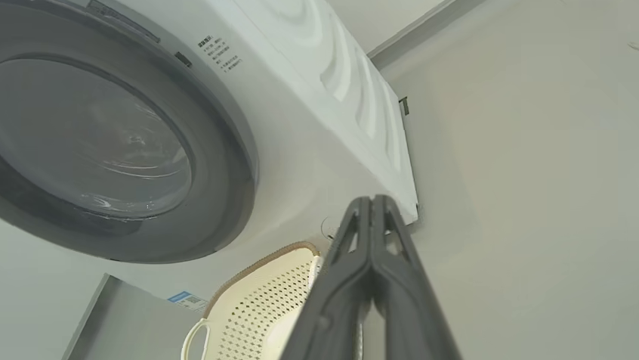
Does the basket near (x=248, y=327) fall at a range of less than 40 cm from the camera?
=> No
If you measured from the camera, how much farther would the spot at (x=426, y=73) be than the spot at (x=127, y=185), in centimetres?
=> Approx. 29.1 cm
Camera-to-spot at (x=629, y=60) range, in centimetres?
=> Approx. 55.9 cm
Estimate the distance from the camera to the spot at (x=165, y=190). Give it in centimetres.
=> Approx. 66.9 cm
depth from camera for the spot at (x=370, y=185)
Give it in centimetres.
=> Approx. 59.5 cm
